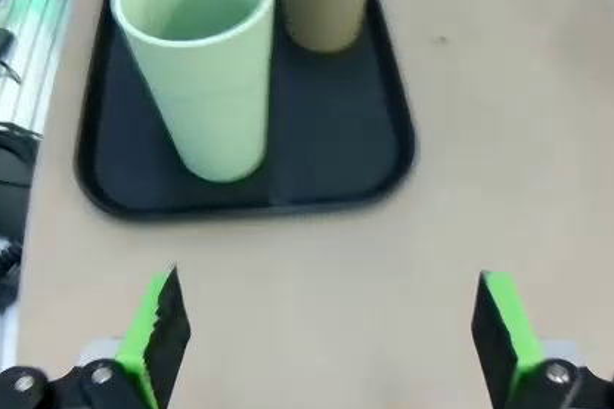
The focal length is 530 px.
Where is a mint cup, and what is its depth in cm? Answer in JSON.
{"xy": [204, 50], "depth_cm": 25.8}
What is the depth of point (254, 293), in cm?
34.9
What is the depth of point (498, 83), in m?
0.460
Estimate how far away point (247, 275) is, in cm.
35.5
